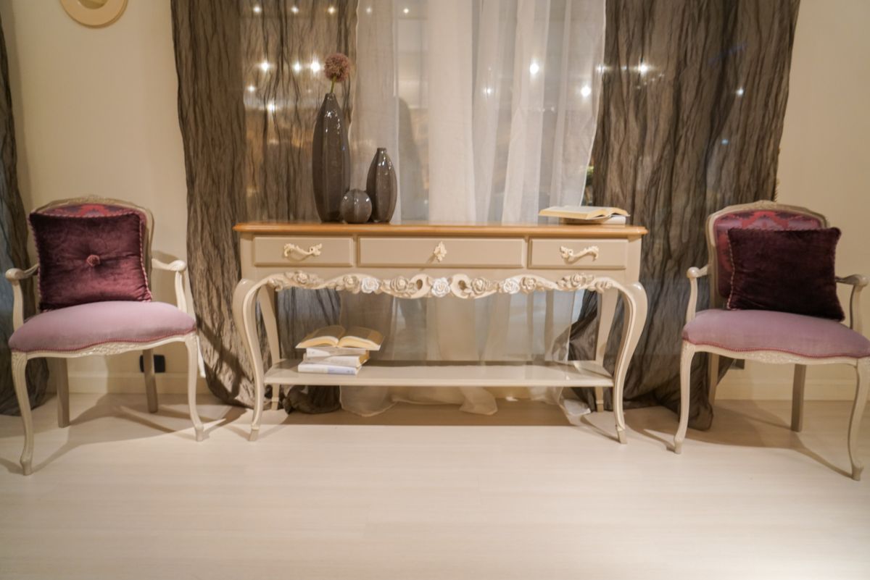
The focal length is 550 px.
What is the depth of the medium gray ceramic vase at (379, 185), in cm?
220.9
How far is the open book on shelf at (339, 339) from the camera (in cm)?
225.6
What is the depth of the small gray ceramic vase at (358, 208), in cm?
214.3
